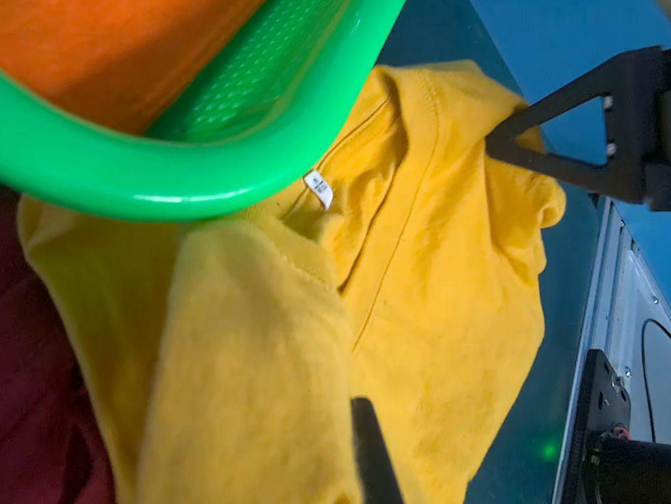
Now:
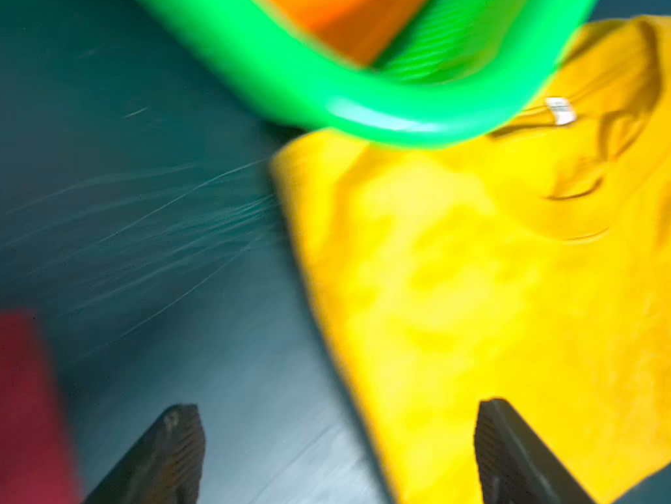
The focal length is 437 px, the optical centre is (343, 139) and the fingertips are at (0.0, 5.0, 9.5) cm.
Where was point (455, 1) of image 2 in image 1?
[268, 34]
